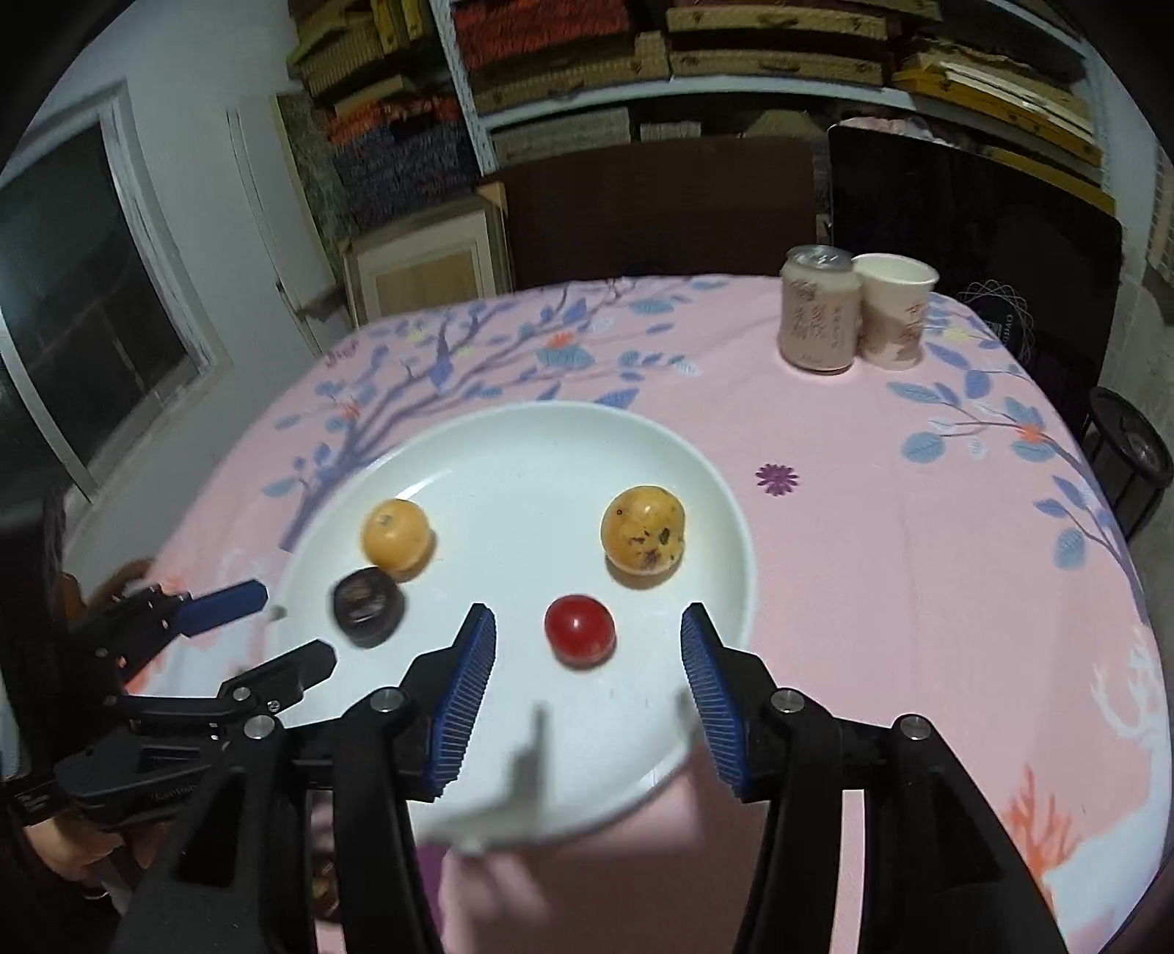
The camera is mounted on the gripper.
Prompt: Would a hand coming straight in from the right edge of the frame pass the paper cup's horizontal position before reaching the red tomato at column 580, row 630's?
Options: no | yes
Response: yes

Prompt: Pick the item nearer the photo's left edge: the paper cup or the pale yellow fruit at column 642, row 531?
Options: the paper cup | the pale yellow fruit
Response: the pale yellow fruit

